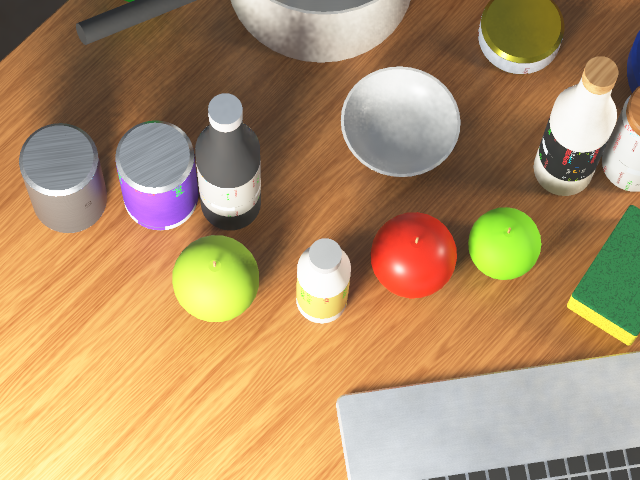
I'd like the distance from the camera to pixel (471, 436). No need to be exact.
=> Its depth is about 1.8 m.
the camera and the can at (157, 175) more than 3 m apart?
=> No.
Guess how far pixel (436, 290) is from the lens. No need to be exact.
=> Somewhere near 1.8 m.
